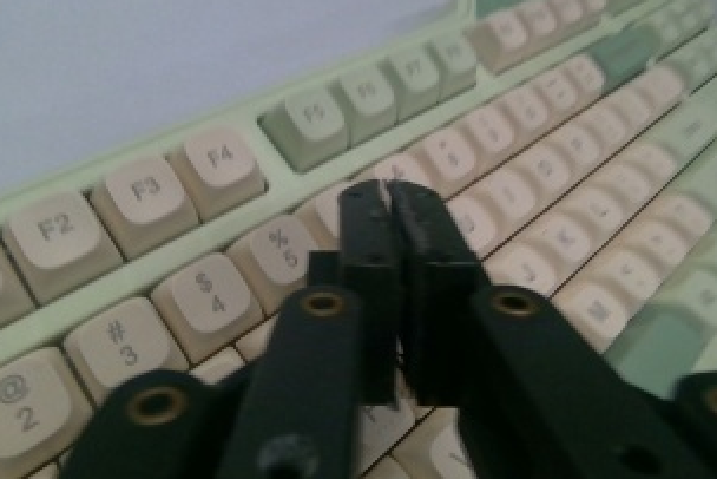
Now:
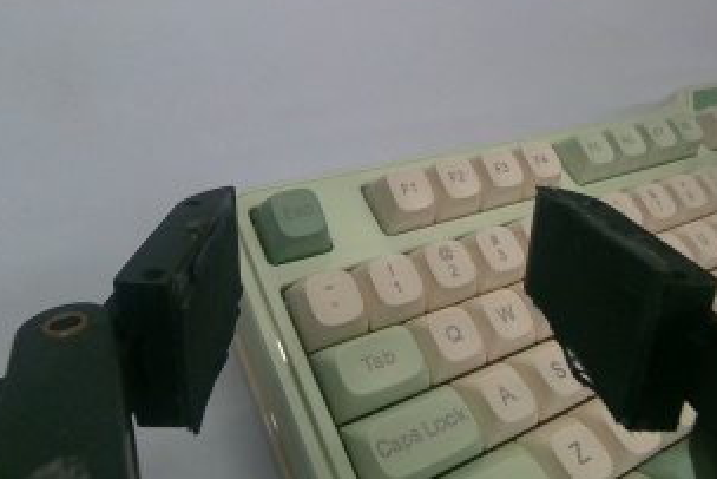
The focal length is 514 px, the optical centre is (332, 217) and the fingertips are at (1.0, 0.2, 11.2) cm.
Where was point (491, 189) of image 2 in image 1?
[130, 229]
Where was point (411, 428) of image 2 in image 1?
out of view
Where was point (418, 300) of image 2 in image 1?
out of view
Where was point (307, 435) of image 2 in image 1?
out of view
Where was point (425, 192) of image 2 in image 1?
out of view
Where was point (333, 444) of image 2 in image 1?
out of view
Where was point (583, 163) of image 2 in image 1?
[298, 142]
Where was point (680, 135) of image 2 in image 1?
[444, 67]
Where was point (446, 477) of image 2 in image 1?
out of view
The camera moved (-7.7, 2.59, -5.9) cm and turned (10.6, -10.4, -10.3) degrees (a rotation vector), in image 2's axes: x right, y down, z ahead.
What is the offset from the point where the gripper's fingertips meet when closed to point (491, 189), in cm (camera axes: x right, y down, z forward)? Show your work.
Same point in image 1: (130, 229)
Lens distortion: small
With the camera's turn undone = (130, 229) rotated by (-10.6, 10.4, 10.3) degrees = (222, 295)
Shift in x = 222 - 491 = -269 px
Pixels from centre = 222 - 332 = -110 px
Depth = (focal length · move right - pixels from centre · move ahead) / shift = (514 · (-7.7) - (-110) · (-5.9)) / (-269) = (-3957.8 - 649) / (-269) = -4606.8 / (-269) = 17.1 cm
Right of the camera = (x - centre x) · depth / focal length = (491 - 332) · 17.1 / 514 = 5.3 cm
Down from the camera = (y - centre y) · depth / focal length = (189 - 217) · 17.1 / 514 = -0.9 cm
Offset = (right, down, depth) - fingertips = (5.3, -0.9, 17.1) - (1.0, 0.2, 11.2) = (4.3, -1.1, 5.9) cm
Between the fingers? no
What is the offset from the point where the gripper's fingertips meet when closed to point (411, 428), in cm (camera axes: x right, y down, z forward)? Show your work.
Same point in image 1: out of view, so can't triangulate
Depth ≈ 11.9 cm
Right of the camera = (x - centre x) · depth / focal length = (411 - 332) · 11.9 / 514 = 1.8 cm
Down from the camera = (y - centre y) · depth / focal length = (428 - 217) · 11.9 / 514 = 4.9 cm
Offset = (right, down, depth) - fingertips = (1.8, 4.9, 11.9) - (1.0, 0.2, 11.2) = (0.8, 4.7, 0.7) cm
Between the fingers? no
